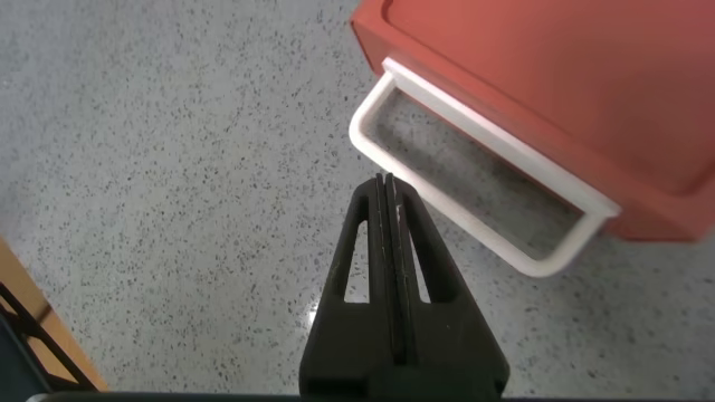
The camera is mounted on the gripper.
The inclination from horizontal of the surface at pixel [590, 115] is 9°.
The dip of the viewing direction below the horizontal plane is 74°.
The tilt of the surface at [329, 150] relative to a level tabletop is 0°.
